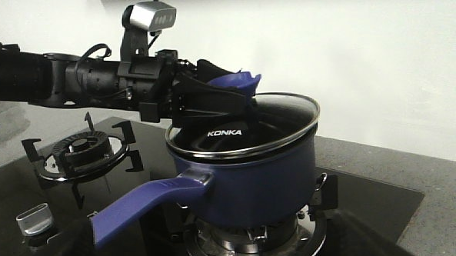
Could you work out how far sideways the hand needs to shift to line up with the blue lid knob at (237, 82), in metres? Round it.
Something like 0.03 metres right.
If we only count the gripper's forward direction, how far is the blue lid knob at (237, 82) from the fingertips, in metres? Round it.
That'd be 0.30 metres.
